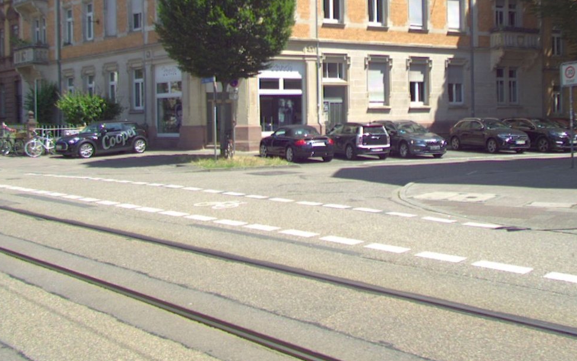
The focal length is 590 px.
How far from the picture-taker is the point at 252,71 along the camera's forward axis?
69.0 ft

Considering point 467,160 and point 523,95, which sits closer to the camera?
point 467,160

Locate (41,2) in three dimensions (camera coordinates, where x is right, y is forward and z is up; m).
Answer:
(-15.24, 36.21, 10.71)

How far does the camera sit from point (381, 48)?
97.3 ft

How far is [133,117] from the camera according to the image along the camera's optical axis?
30.7m

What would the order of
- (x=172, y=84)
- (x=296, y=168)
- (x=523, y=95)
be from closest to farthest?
(x=296, y=168), (x=172, y=84), (x=523, y=95)

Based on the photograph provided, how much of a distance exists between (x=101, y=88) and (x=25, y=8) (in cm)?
982

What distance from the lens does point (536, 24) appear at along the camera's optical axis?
33852mm

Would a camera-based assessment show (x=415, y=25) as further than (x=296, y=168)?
Yes

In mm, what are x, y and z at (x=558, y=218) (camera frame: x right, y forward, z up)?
(3982, 8678, -540)

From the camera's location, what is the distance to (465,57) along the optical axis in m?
32.1

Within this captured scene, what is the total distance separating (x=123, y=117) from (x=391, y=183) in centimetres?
2023

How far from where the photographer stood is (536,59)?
3313 centimetres

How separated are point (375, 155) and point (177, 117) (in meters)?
11.1

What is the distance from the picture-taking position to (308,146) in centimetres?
2121

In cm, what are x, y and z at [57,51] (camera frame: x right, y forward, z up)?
(-1407, 3601, 767)

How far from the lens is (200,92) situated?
27.3 m

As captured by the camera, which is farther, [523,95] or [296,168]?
[523,95]

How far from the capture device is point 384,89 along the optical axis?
99.1 ft

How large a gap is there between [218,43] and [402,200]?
10.6 meters

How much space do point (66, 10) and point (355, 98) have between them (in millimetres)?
18900

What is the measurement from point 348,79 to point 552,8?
10828mm

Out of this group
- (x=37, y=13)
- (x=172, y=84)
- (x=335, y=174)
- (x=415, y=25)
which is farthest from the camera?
(x=37, y=13)
